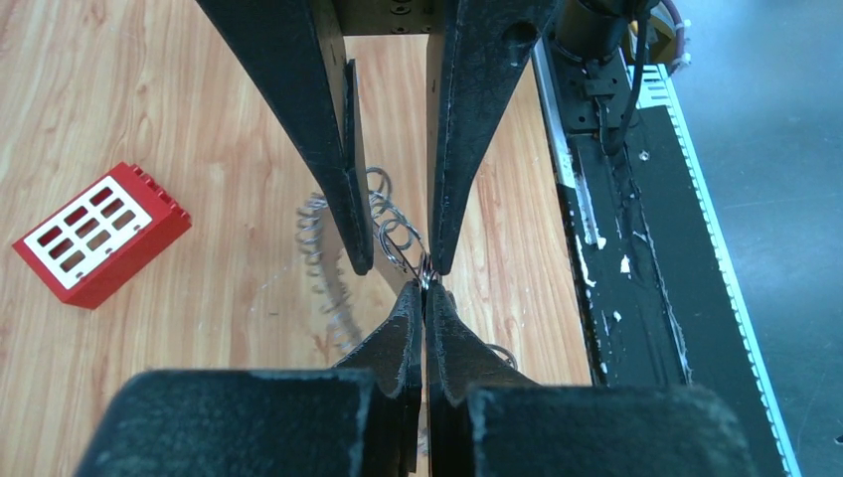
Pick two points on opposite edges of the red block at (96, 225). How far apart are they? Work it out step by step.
Physical span ≈ 7.0 cm
Edge pixels: (73, 199), (136, 272)
Span in the image = √((136 − 73)² + (272 − 199)²) = 96 px
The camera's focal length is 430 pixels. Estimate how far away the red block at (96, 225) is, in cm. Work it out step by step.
Depth = focal length × physical span ÷ span in the image = 430 × 7.0 ÷ 96 = 31.4 cm
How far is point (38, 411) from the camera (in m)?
0.305
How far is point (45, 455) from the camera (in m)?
0.296
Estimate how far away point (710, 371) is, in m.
0.328
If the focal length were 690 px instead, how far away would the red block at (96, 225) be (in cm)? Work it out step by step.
Depth = focal length × physical span ÷ span in the image = 690 × 7.0 ÷ 96 = 50.3 cm
